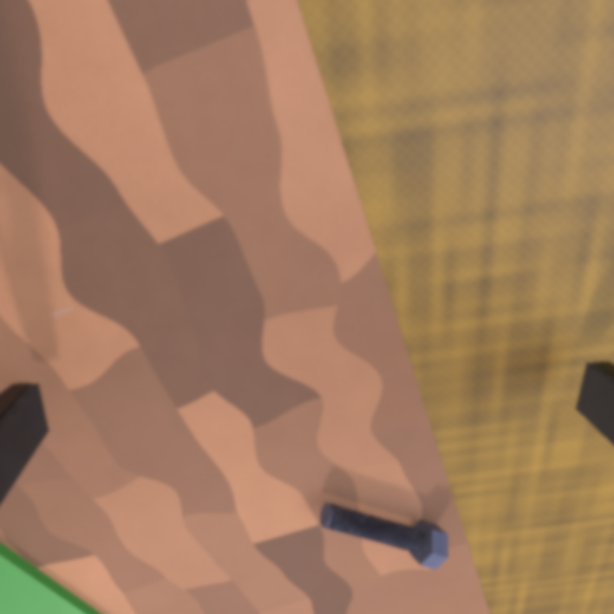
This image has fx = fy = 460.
The estimated distance from the bolt at [385, 531] to the spot at [403, 592] is 4.1 centimetres.
The spot at [548, 148] and the spot at [7, 327] sit about 10.7 centimetres from each other.
The depth of the spot at [34, 325] is 9.0 centimetres.
Comparing the spot at [229, 380] and the bolt at [385, 531], the more distant object is the bolt at [385, 531].
Measured point to point, the spot at [229, 380] and the spot at [181, 341] are 1.4 centimetres apart.
